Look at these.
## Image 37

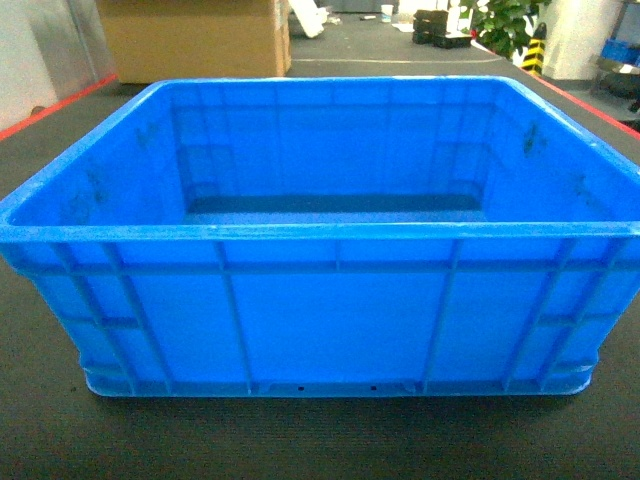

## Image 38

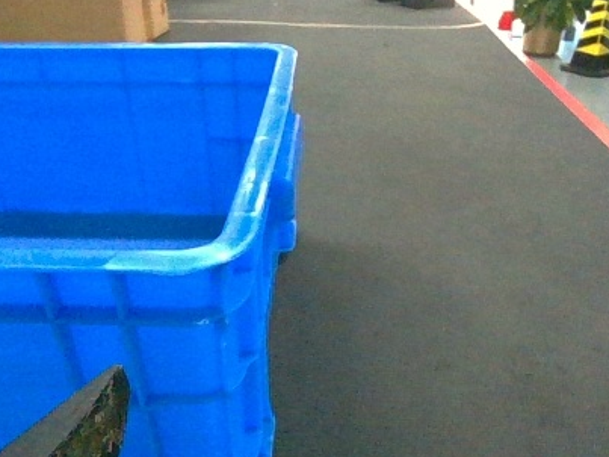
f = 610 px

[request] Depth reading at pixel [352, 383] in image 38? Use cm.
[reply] 39.0
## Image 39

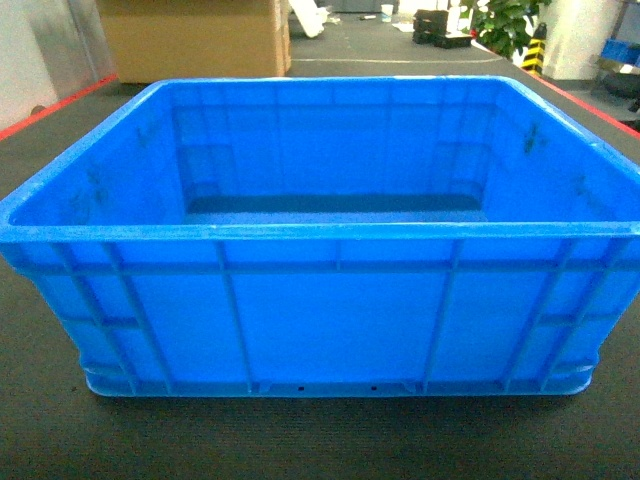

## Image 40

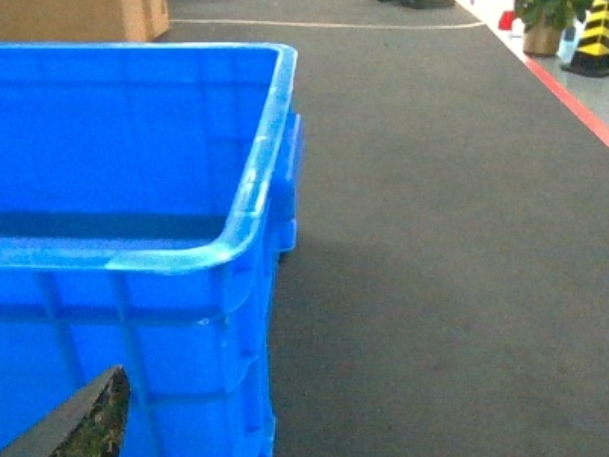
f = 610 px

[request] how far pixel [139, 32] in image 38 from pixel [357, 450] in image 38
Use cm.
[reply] 104.3
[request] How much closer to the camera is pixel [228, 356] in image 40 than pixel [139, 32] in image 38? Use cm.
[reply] 92.9
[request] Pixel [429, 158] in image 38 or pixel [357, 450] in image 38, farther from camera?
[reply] pixel [429, 158] in image 38
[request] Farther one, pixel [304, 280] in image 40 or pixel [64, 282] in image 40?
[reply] pixel [304, 280] in image 40
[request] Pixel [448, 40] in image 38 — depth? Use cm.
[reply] 127.2
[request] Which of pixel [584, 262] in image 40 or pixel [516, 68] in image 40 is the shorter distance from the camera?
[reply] pixel [584, 262] in image 40
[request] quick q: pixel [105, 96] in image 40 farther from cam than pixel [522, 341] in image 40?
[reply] Yes.
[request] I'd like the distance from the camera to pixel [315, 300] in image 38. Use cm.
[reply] 47.1
